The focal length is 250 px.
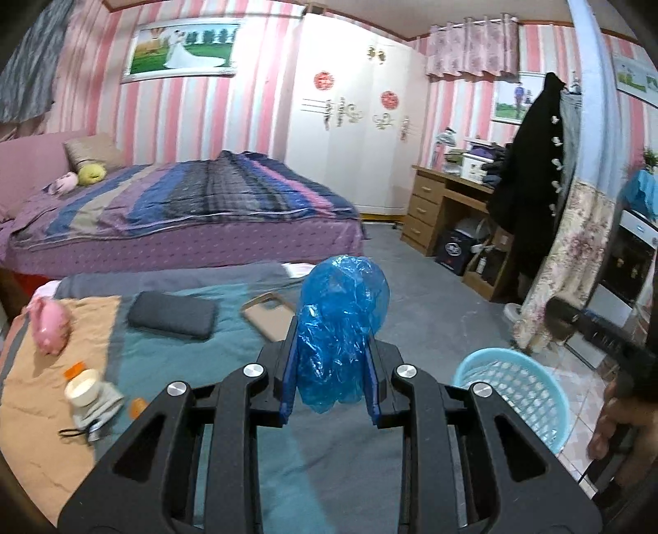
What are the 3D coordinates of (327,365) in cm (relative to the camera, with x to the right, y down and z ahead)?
(0.0, 4.0, 9.2)

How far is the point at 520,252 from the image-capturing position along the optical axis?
3.875ft

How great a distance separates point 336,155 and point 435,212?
1079 millimetres

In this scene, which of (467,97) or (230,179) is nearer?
(230,179)

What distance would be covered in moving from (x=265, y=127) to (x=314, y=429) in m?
2.851

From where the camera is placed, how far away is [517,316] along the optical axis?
130.7 cm

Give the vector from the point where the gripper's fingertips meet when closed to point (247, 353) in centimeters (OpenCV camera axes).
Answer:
(-11.2, 9.3, 19.6)

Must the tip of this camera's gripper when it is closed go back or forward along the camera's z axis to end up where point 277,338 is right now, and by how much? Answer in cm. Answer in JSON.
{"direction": "forward", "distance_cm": 22.4}

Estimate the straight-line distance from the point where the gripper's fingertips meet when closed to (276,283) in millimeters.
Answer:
362

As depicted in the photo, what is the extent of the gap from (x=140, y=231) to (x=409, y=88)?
2.842 meters

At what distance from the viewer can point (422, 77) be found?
221.5 centimetres

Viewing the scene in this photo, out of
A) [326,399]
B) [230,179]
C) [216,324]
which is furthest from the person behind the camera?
[230,179]

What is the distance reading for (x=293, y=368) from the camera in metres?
0.085

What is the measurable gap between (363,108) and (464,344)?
7.344 ft

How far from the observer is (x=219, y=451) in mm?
41

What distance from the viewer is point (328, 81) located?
192.8 cm

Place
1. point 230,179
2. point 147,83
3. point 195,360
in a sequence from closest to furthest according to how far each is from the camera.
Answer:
point 195,360 → point 230,179 → point 147,83

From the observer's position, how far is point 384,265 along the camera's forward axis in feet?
5.994

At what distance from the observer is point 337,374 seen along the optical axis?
0.092 meters

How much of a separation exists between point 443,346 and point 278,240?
0.901 metres

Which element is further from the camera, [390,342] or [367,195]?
[367,195]

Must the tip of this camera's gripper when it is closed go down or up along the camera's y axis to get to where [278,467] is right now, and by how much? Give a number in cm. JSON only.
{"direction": "down", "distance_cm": 17.2}

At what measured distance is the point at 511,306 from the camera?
1419mm

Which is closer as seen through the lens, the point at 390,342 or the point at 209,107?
the point at 390,342

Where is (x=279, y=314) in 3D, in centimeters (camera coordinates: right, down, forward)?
(-8.0, 8.6, 40.8)

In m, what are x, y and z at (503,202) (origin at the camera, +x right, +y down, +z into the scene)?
(1.058, -0.359, 1.246)

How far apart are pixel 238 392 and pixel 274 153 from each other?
2797mm
